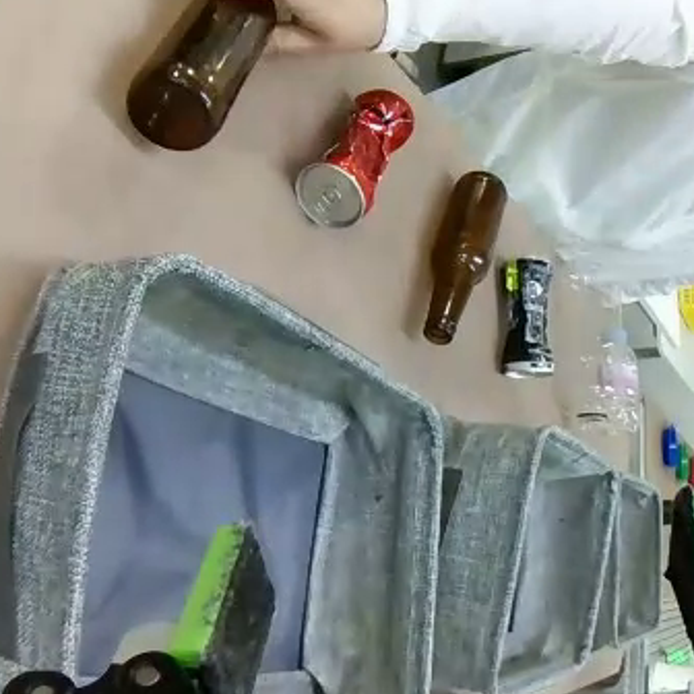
Would moving the brown bottle at (469, 224) a bit to the left, as the camera sees it, bring it sideways closer to the red can at (333, 188)?
Yes

After rotating this photo by 360 degrees, is the red can at (333, 188) to the right or left of the black can at (525, 277)?
Left

To set a sponge in the opposite half of the image from the brown bottle at (469, 224), should the robot put it in the left or right half?
Left

The black can at (525, 277) would fall on which page of a book spread, left or right, if the image is printed as-is?
Right

